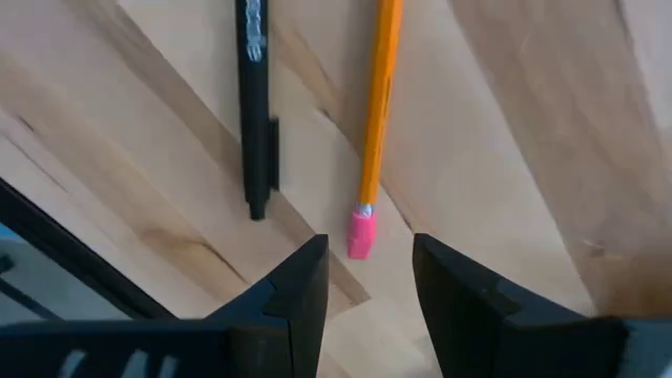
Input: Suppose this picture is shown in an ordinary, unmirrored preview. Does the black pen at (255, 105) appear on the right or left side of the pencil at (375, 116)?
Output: left
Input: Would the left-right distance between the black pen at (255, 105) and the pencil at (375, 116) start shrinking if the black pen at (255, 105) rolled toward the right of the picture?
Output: yes
